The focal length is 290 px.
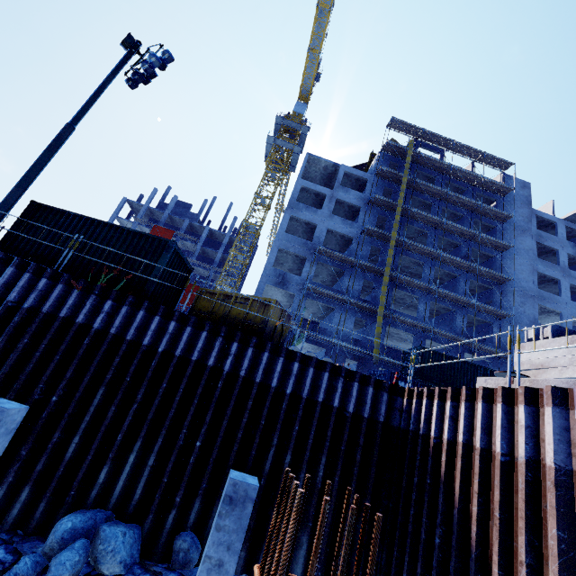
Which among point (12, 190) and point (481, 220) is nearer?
point (12, 190)

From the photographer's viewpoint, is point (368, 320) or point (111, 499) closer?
point (111, 499)

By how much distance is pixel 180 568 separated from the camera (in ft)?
21.8

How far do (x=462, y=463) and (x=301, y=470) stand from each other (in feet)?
13.3

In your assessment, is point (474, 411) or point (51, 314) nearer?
point (474, 411)

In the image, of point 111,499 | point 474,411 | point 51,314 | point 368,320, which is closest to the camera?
point 474,411

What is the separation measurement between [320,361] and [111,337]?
6.35m

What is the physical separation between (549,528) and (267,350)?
6.73 meters

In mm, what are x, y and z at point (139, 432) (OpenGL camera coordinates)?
(-3990, -3893, -7762)

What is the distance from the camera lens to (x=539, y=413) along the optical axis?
16.9 feet

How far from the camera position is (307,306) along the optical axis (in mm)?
30406

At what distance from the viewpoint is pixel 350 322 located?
26656mm

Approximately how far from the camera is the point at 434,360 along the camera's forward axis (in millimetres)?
21328

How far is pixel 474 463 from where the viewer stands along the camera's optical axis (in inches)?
239

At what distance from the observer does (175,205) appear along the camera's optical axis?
208 ft

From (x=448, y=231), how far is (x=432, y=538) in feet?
103

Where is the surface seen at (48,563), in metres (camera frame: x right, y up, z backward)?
(-5.08, -5.84, -6.10)

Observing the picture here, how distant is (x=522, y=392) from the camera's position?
5.43 m

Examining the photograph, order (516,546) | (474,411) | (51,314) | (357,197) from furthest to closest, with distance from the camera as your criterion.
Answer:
(357,197)
(51,314)
(474,411)
(516,546)

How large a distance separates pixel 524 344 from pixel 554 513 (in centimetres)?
643

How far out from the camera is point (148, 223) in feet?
168

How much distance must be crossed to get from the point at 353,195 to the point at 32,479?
31576 mm

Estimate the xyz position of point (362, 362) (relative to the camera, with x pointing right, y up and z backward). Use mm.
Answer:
(6602, -6602, -25609)
